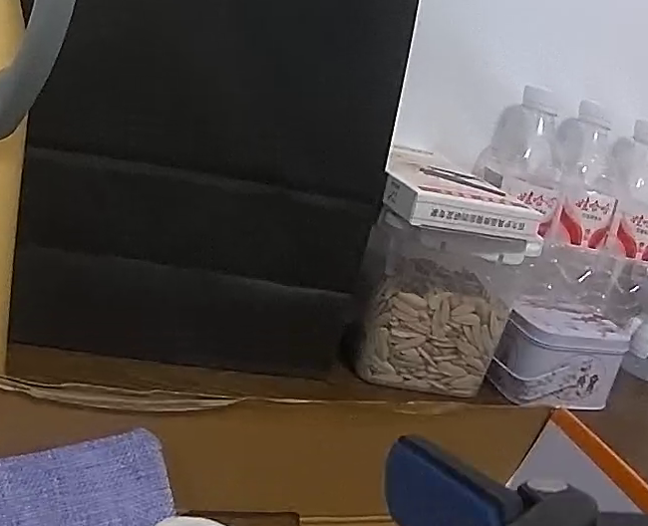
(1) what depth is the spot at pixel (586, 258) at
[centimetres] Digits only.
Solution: 62.0
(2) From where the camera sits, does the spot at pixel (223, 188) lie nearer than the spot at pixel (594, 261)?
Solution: yes
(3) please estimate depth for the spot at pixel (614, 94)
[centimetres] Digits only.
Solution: 64.1
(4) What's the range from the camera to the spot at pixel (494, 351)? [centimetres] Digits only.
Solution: 53.2
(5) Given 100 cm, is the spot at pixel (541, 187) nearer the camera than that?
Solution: yes
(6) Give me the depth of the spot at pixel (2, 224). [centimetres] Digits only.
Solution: 32.7
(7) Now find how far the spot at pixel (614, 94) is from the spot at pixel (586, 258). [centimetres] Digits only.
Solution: 15.5
